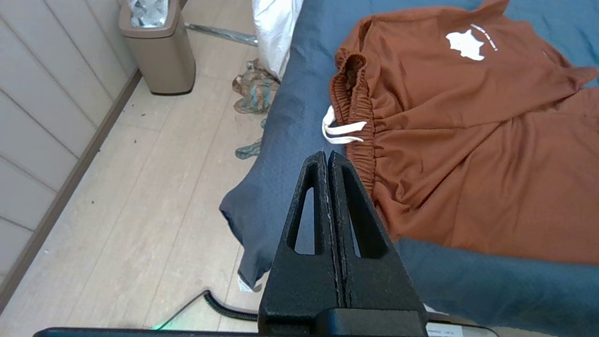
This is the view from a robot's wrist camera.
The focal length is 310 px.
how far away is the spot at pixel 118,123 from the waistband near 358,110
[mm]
around 1029 millimetres
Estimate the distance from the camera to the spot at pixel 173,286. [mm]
around 895 millimetres
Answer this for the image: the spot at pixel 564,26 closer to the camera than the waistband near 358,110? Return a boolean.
false
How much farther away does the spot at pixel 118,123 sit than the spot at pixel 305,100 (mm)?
around 637 millimetres
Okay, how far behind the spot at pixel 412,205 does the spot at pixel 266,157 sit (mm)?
around 89 millimetres
